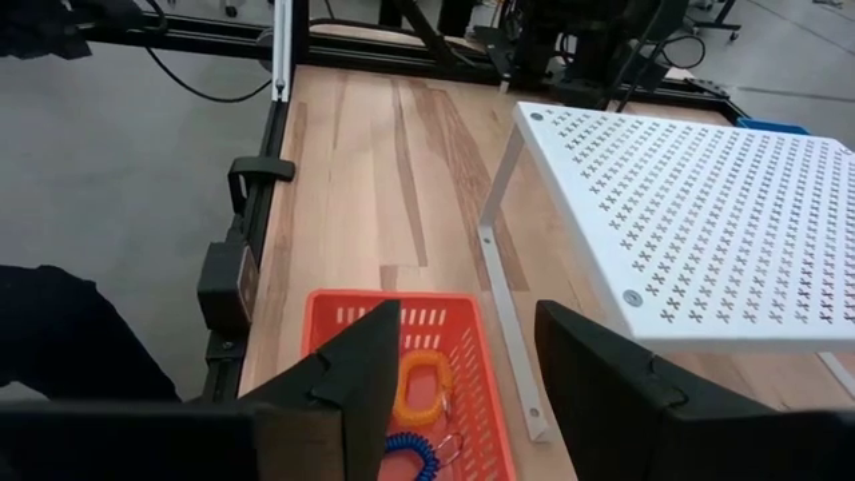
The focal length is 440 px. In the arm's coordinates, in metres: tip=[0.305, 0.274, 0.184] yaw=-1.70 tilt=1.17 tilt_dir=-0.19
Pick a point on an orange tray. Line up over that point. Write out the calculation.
Orange tray: at (416, 350)
Going straight down, the gripper lands: below the image
Gap right in the image: about 0.007 m
Gap up in the image: about 0.101 m
Image right, in the arm's axes = (cos(yaw), sin(yaw)) = (cos(-1.70), sin(-1.70)) = (-0.129, -0.992)
Image up, in the arm's axes = (-sin(yaw), cos(yaw)) = (0.992, -0.129)
Move = gap right * image right + gap up * image up = 0.007 * (-0.129, -0.992) + 0.101 * (0.992, -0.129) = (0.099, -0.020) m
Goal = tip + move = (0.305, 0.274) + (0.099, -0.020) = (0.404, 0.254) m
Length of the move = sqrt(0.099^2 + (-0.020)^2) = 0.101 m
Lined up before the move (within 0.02 m)? 0.101 >= 0.02, so no
